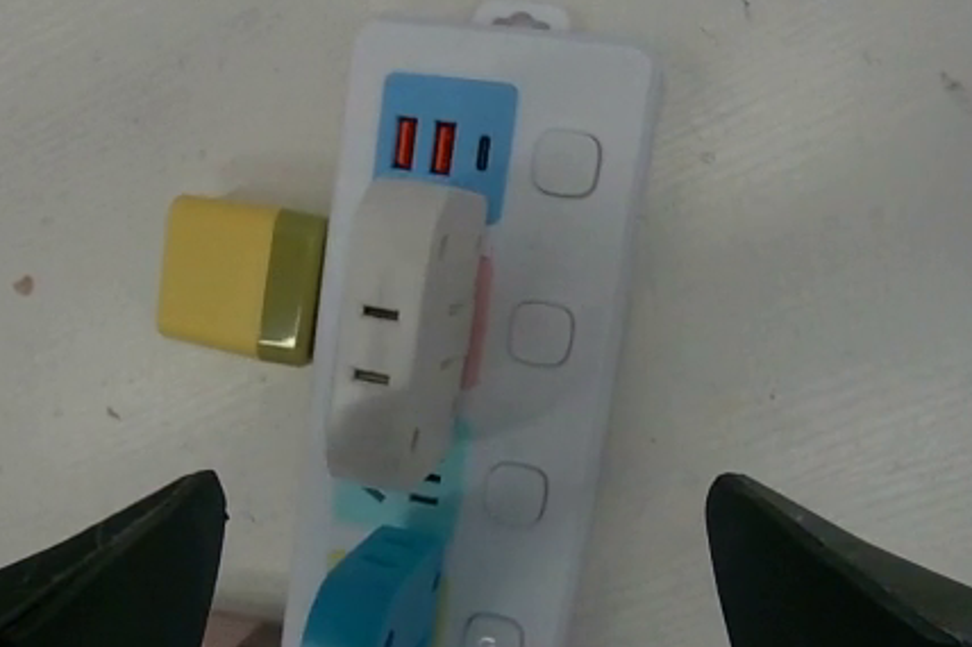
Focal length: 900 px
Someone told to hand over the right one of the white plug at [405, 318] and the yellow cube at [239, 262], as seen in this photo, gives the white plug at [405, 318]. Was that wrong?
no
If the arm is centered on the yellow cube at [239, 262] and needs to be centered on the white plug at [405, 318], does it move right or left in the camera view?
right
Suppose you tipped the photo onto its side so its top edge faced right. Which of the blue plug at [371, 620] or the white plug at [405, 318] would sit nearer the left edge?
the blue plug
